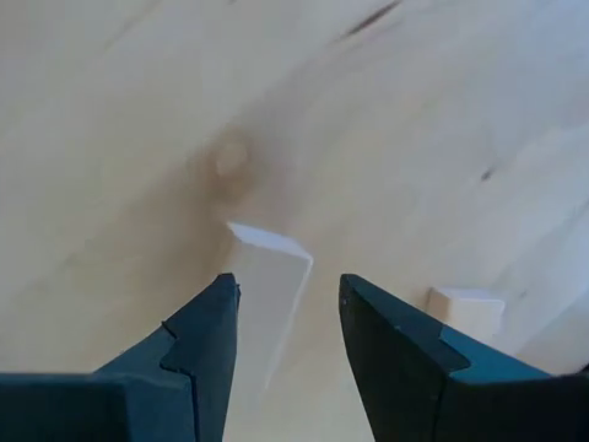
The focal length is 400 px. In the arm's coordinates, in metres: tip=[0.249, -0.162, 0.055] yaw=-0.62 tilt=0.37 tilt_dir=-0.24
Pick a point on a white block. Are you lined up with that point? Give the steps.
White block: pixel (464, 307)
Going straight down, the gripper lands at: (227, 248)
Error right in the image: about 0.113 m
Error up in the image: about -0.036 m
Image right, in the arm's axes = (cos(yaw), sin(yaw)) = (cos(-0.62), sin(-0.62)) = (0.814, -0.581)
Image up, in the arm's axes = (-sin(yaw), cos(yaw)) = (0.581, 0.814)
Move = error right * image right + error up * image up = 0.113 * (0.814, -0.581) + (-0.036) * (0.581, 0.814) = (0.071, -0.095) m
New position = tip + move = (0.249, -0.162) + (0.071, -0.095) = (0.320, -0.257) m
Distance to move = sqrt(0.071^2 + (-0.095)^2) = 0.119 m
Lined up (within 0.02 m)? 0.119 >= 0.02, so no
